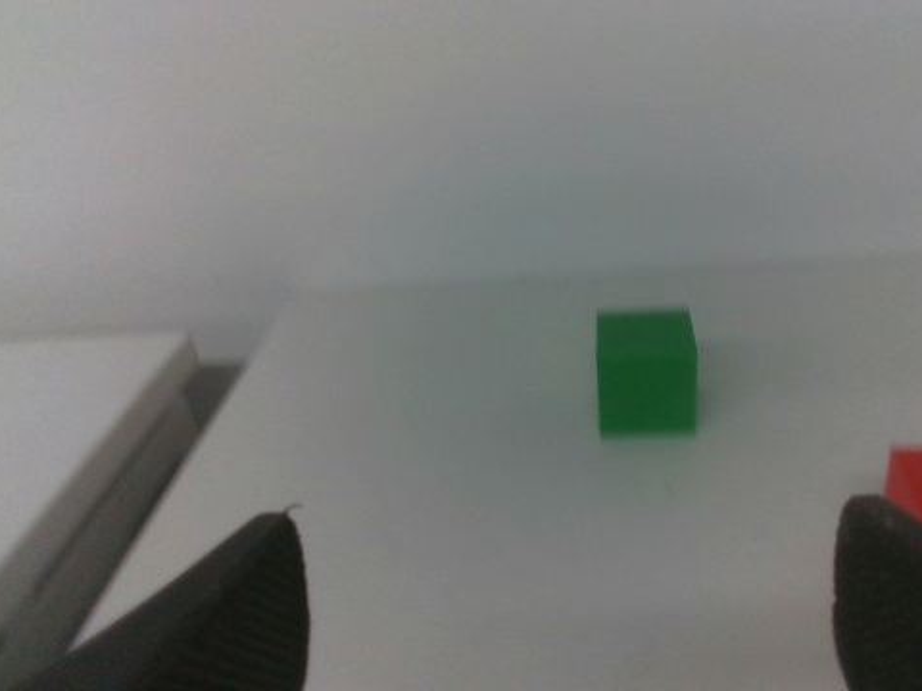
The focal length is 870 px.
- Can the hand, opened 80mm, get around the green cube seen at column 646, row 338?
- Yep.
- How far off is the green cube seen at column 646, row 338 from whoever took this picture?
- Its depth is about 0.454m.
